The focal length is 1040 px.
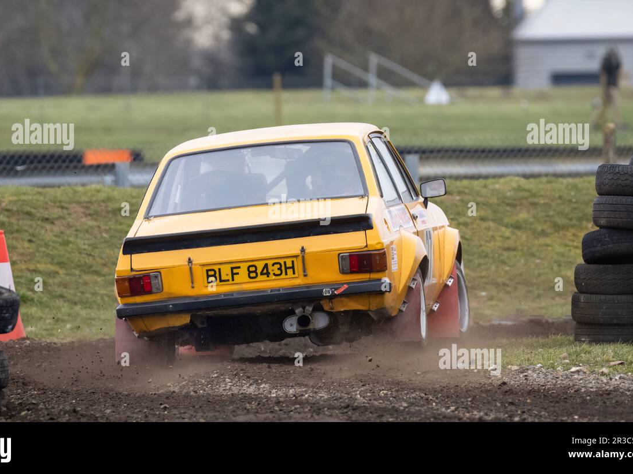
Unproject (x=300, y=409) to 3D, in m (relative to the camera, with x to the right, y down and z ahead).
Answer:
(-0.09, 0.95, 5.68)

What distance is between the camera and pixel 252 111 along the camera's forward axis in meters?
33.5

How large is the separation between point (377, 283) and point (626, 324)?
2885 millimetres

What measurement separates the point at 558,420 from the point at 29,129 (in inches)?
797

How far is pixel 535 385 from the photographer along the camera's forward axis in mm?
6367

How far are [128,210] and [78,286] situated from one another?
1.61 meters

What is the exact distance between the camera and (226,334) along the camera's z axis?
712 centimetres

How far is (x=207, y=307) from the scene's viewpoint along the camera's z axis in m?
6.53

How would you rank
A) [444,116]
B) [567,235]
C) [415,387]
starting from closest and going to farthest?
[415,387], [567,235], [444,116]

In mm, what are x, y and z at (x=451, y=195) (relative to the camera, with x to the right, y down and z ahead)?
(1837, -565, 14095)

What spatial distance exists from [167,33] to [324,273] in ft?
180

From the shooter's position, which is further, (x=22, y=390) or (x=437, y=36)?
(x=437, y=36)

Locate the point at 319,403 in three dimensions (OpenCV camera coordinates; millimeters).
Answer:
(19, 941, 5829)

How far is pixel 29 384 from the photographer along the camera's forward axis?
23.9 ft

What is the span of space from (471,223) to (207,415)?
8.53 m

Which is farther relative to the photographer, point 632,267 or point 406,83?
point 406,83

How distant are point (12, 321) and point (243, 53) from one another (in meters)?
60.2

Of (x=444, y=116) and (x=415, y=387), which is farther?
(x=444, y=116)

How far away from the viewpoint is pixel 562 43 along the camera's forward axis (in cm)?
6150

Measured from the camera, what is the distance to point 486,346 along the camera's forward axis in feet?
28.6

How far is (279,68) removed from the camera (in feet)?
212

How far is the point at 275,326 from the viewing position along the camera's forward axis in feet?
22.7

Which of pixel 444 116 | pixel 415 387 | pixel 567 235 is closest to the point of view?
pixel 415 387
